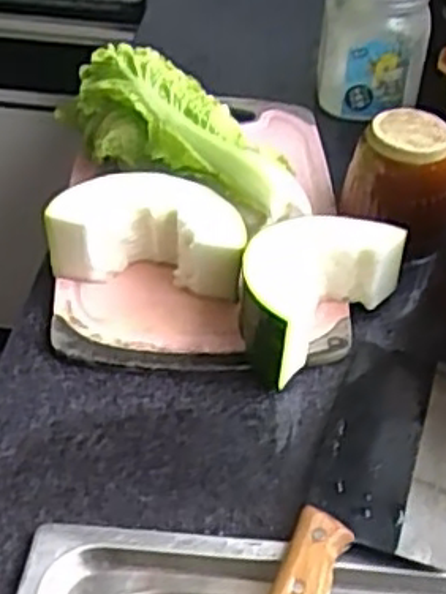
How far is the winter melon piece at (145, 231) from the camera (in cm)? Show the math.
Edge pixels: (43, 218), (246, 243)
Physical span ≈ 16.4 cm
Span in the image = √((246 − 43)² + (243 − 218)²) = 205 px
Focal length ≈ 890 px
Distance = focal length × physical span ÷ span in the image = 890 × 16.4 ÷ 205 = 71.2 cm
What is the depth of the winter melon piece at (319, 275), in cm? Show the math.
Edge pixels: (251, 362), (404, 229)
Physical span ≈ 15.7 cm
Span in the image = √((404 − 251)² + (362 − 229)²) = 203 px
Distance = focal length × physical span ÷ span in the image = 890 × 15.7 ÷ 203 = 68.8 cm
